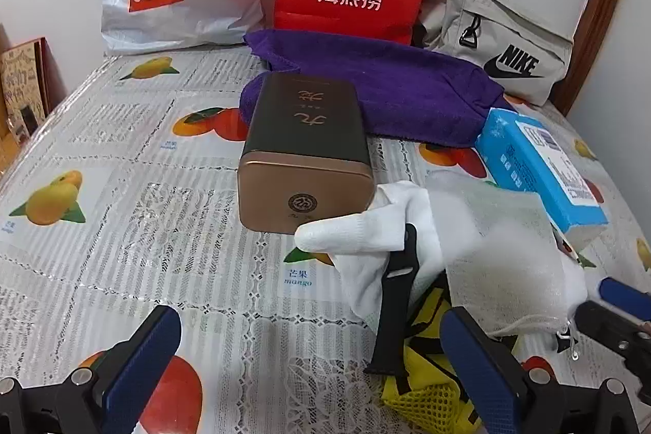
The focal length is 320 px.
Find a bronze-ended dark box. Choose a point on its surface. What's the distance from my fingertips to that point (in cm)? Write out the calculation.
Where the fingertips would meet: at (310, 301), depth: about 13.1 cm
Bronze-ended dark box: at (306, 155), depth: about 17.9 cm
Ahead = object depth - fingertip depth = 17.9 - 13.1 = 4.8 cm
Right of the fingertips: about -0.3 cm
Down from the fingertips: about -7.1 cm
Distance = sqrt(ahead^2 + right^2 + down^2) = sqrt(4.8^2 + (-0.3)^2 + (-7.1)^2) = 8.6 cm
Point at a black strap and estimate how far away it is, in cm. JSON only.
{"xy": [396, 304], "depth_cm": 17.0}
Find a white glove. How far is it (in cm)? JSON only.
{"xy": [367, 232], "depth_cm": 16.6}
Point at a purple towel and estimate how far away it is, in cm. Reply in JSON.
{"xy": [398, 89], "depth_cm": 38.2}
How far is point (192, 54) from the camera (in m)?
0.390
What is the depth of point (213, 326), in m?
0.169
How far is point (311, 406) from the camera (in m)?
0.149
